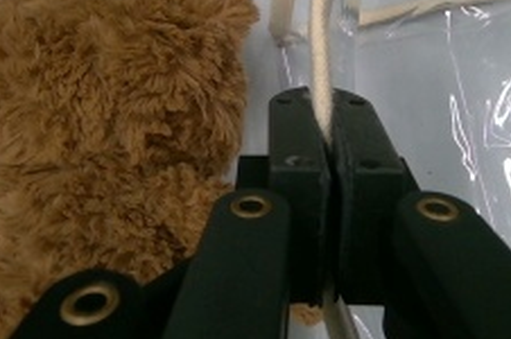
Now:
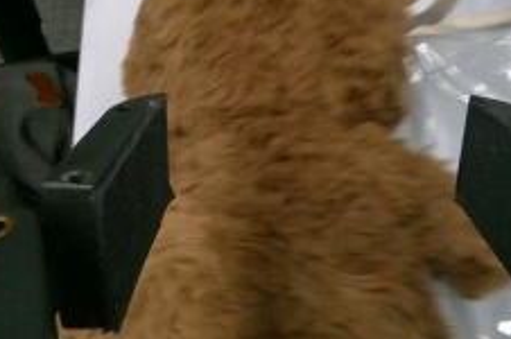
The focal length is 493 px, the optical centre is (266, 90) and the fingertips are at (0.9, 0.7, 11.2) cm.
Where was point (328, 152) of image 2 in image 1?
[117, 206]
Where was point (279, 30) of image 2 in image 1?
[69, 80]
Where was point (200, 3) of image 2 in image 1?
out of view
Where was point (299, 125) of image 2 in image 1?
[90, 179]
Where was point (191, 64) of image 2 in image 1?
out of view
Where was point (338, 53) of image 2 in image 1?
[135, 98]
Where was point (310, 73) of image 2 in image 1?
[100, 124]
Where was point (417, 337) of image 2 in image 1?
out of view
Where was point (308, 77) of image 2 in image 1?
[98, 129]
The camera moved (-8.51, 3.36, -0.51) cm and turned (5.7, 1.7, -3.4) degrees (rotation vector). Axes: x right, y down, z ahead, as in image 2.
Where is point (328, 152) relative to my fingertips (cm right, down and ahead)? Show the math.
Match in image 1: (117, 206)
Lens distortion: small
Corrected for the turn = (117, 206) rotated by (-5.7, -1.7, 3.4) degrees = (88, 251)
Disparity in x = 88 - 328 = -240 px
Pixels from centre = 88 - 266 = -178 px
Depth = (focal length * move right - pixels from centre * move ahead) / disparity = (493 * (-8.51) - (-178) * (-0.51)) / (-240) = (-4195.43 - 90.78) / (-240) = -4286.21 / (-240) = 17.9 cm
Right of the camera = (x - centre x) * depth / focal length = (328 - 266) * 17.9 / 493 = 2.3 cm
Down from the camera = (y - centre y) * depth / focal length = (152 - 90) * 17.9 / 493 = 2.3 cm
From the fingertips = (right, down, depth) - fingertips = (2.3, 2.3, 17.9) - (0.9, 0.7, 11.2) = (1.4, 1.6, 6.7) cm
Between the fingers? no
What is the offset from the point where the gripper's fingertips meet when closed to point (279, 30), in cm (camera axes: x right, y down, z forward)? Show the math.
Match in image 1: (69, 80)
Lens distortion: small
Corrected for the turn = (69, 80) rotated by (-5.7, -1.7, 3.4) degrees = (51, 117)
Disparity in x = 51 - 279 = -228 px
Pixels from centre = 51 - 266 = -215 px
Depth = (focal length * move right - pixels from centre * move ahead) / disparity = (493 * (-8.51) - (-215) * (-0.51)) / (-228) = (-4195.43 - 109.65) / (-228) = -4305.08 / (-228) = 18.9 cm
Right of the camera = (x - centre x) * depth / focal length = (279 - 266) * 18.9 / 493 = 0.5 cm
Down from the camera = (y - centre y) * depth / focal length = (30 - 90) * 18.9 / 493 = -2.3 cm
From the fingertips = (right, down, depth) - fingertips = (0.5, -2.3, 18.9) - (0.9, 0.7, 11.2) = (-0.4, -3.0, 7.7) cm
Between the fingers? no
